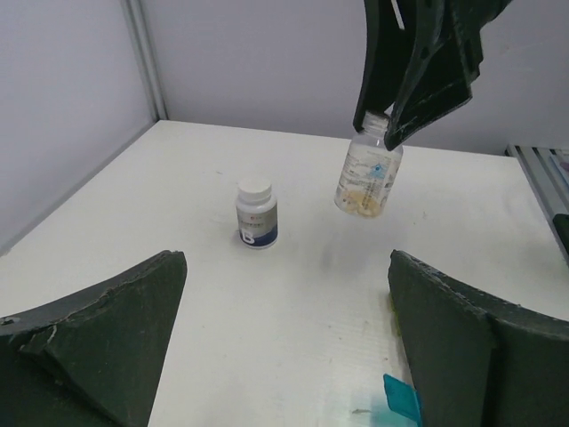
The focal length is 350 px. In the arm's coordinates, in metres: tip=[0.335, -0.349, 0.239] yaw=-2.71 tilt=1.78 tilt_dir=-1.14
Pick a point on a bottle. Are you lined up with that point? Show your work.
Bottle: pixel (370, 169)
Going straight down, the gripper lands: below the picture
Offset right in the picture: about 0.073 m
Offset up in the picture: about 0.172 m
Picture right, in the arm's axes = (cos(yaw), sin(yaw)) = (cos(-2.71), sin(-2.71)) = (-0.908, -0.418)
Picture up, in the arm's axes = (-sin(yaw), cos(yaw)) = (0.418, -0.908)
Move = offset right * picture right + offset up * picture up = 0.073 * (-0.908, -0.418) + 0.172 * (0.418, -0.908) = (0.006, -0.187) m
Target = tip + move = (0.335, -0.349) + (0.006, -0.187) = (0.341, -0.536) m
Distance to move = sqrt(0.006^2 + (-0.187)^2) = 0.187 m
Lined up (within 0.02 m)? 0.187 >= 0.02, so no
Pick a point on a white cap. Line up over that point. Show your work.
White cap: pixel (255, 189)
Going straight down, the gripper lands: below the picture
Offset right in the picture: about -0.042 m
Offset up in the picture: about 0.231 m
Picture right, in the arm's axes = (cos(yaw), sin(yaw)) = (cos(-2.71), sin(-2.71)) = (-0.908, -0.418)
Picture up, in the arm's axes = (-sin(yaw), cos(yaw)) = (0.418, -0.908)
Move = offset right * picture right + offset up * picture up = -0.042 * (-0.908, -0.418) + 0.231 * (0.418, -0.908) = (0.135, -0.192) m
Target = tip + move = (0.335, -0.349) + (0.135, -0.192) = (0.470, -0.541) m
Distance to move = sqrt(0.135^2 + (-0.192)^2) = 0.235 m
Lined up to begin with (within 0.02 m)? 0.235 >= 0.02, so no
